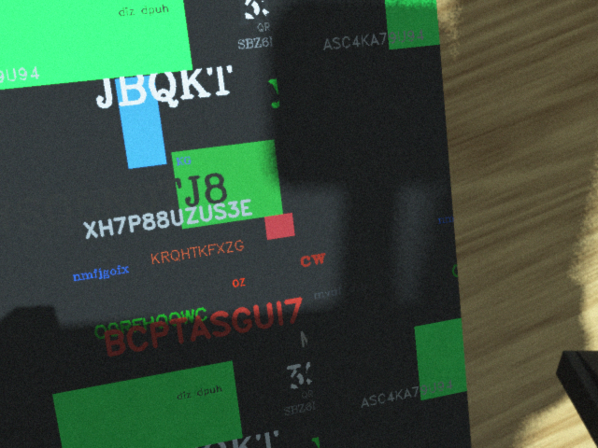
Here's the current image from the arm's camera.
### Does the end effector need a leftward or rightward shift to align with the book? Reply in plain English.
Left.

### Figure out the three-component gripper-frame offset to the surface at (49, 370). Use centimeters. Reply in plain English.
Roughly 5cm to the left, 2cm down and 2cm forward.

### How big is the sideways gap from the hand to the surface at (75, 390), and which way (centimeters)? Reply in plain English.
For the surface at (75, 390): 5cm to the left.

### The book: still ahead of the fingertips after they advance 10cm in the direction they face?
No.

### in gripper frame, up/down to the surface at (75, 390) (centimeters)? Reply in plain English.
That's 3cm down, gripper frame.

